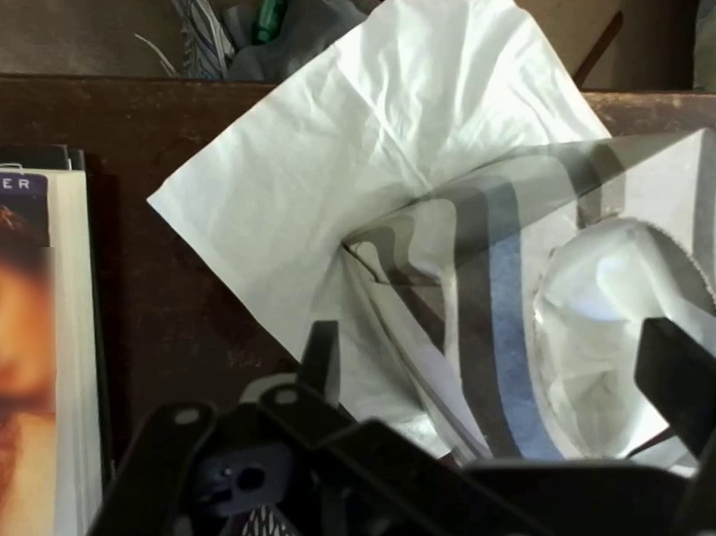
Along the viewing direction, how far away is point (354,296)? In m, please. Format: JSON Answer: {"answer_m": 0.288}
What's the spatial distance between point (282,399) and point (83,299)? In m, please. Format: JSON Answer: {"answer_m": 0.151}
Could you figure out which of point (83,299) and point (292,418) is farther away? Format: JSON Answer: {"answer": "point (83,299)"}
